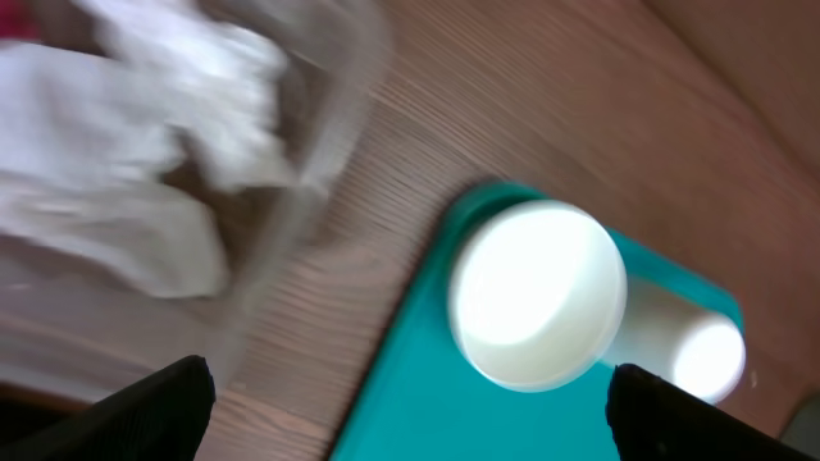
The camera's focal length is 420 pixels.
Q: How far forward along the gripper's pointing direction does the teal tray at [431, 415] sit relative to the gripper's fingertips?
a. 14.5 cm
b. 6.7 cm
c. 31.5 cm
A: a. 14.5 cm
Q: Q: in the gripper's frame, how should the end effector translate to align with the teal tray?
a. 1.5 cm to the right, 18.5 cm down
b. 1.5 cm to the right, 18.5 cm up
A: a. 1.5 cm to the right, 18.5 cm down
